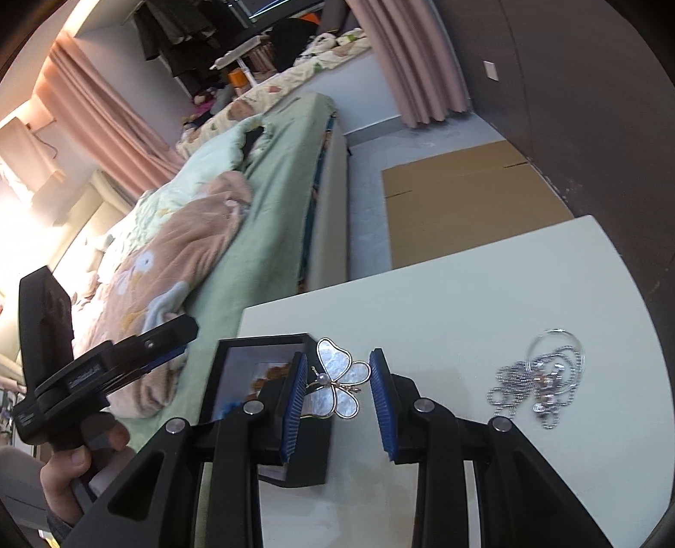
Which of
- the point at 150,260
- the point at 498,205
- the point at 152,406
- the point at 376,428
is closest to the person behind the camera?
the point at 376,428

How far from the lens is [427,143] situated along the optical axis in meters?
1.256

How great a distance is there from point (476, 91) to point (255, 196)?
1.362m

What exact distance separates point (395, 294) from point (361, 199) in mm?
999

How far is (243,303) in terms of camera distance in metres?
0.370

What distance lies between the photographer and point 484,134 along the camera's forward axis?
1.096 meters

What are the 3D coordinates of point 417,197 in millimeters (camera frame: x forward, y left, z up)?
(1022, -328, 316)

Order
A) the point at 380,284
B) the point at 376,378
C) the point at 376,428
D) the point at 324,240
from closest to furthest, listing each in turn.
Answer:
1. the point at 376,378
2. the point at 376,428
3. the point at 380,284
4. the point at 324,240

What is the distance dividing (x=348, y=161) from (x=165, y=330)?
5.032 ft

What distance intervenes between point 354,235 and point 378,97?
0.979 metres

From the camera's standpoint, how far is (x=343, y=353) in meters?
0.135

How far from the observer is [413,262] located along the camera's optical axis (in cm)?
83.8

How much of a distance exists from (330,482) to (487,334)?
17.7 centimetres

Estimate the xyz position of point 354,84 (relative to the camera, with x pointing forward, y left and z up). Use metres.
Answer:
(1.272, -0.103, 1.131)

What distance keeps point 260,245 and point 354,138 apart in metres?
1.399

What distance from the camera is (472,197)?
2.902 feet

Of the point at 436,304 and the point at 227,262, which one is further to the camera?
the point at 227,262

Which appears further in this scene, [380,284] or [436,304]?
[380,284]

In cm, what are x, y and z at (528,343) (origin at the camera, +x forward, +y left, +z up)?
(16.4, -15.1, -5.2)

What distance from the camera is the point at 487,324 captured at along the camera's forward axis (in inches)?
7.54

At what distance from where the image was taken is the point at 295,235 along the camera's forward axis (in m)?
0.556

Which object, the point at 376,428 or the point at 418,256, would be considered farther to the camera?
the point at 418,256

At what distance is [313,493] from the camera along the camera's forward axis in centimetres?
16.3
